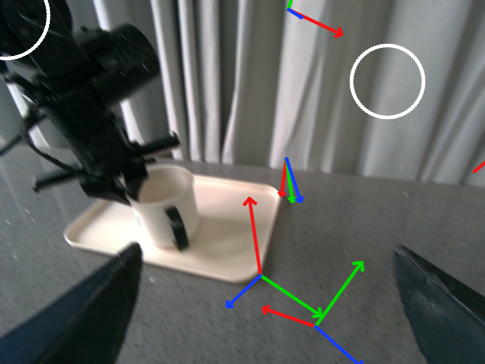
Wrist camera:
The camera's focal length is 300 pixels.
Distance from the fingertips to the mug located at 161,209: 29.8 centimeters.
